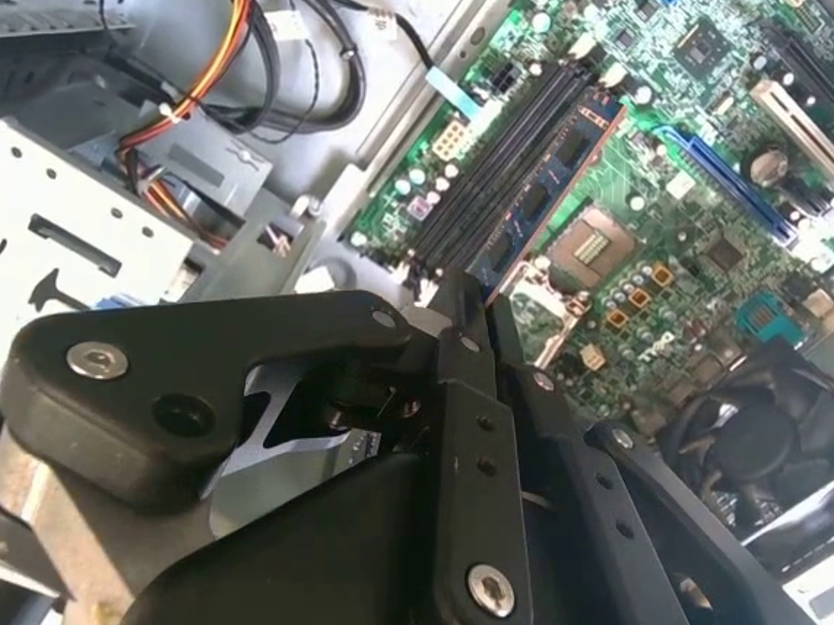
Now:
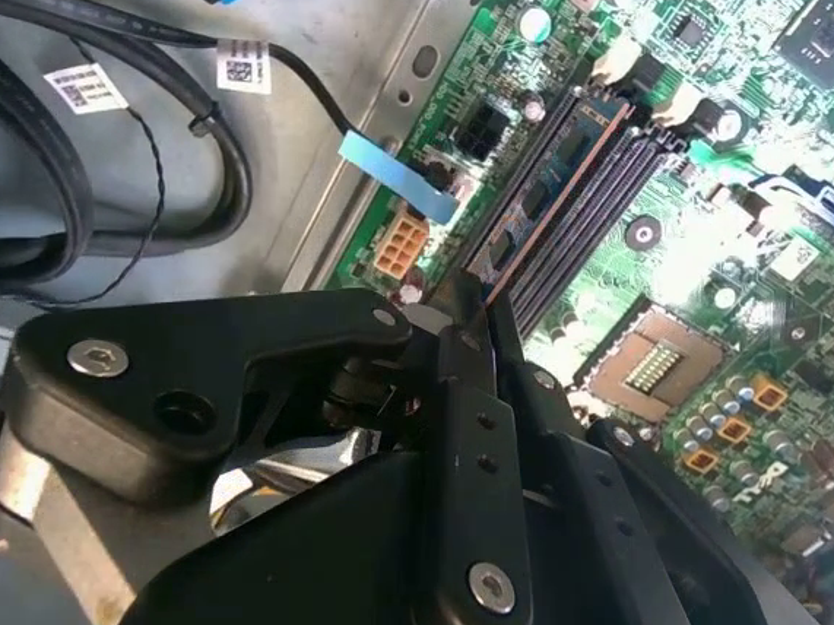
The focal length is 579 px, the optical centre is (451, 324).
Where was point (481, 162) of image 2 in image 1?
[502, 97]
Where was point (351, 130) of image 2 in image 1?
[434, 66]
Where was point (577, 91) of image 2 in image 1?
[560, 62]
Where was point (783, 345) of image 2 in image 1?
[673, 243]
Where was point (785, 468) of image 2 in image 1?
[672, 336]
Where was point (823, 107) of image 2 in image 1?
[697, 91]
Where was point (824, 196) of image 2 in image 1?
[698, 146]
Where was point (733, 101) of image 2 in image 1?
[647, 81]
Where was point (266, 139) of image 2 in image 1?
[378, 69]
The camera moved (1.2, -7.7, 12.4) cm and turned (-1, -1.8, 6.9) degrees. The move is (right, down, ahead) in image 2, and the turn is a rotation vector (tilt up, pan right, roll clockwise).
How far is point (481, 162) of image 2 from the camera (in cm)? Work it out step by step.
In image 1: (502, 97)
Lens distortion: small
With the camera's turn undone = (502, 97) rotated by (1, 1.8, -6.9) degrees = (492, 79)
Shift in y = 79 - 162 = -83 px
Pixels from centre = 79 - 324 = -245 px
Depth = (focal length * move down - pixels from centre * move ahead) / shift = (579 * (-7.7) - (-245) * 12.4) / (-83) = (-4458.3 - (-3038)) / (-83) = -1420.3 / (-83) = 17.1 cm
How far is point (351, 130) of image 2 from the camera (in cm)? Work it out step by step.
In image 1: (434, 66)
Lens distortion: small
With the camera's turn undone = (434, 66) rotated by (1, 1.8, -6.9) degrees = (420, 57)
Shift in y = 57 - 130 = -73 px
Pixels from centre = 57 - 324 = -267 px
Depth = (focal length * move down - pixels from centre * move ahead) / shift = (579 * (-7.7) - (-267) * 12.4) / (-73) = (-4458.3 - (-3310.8)) / (-73) = -1147.5 / (-73) = 15.7 cm
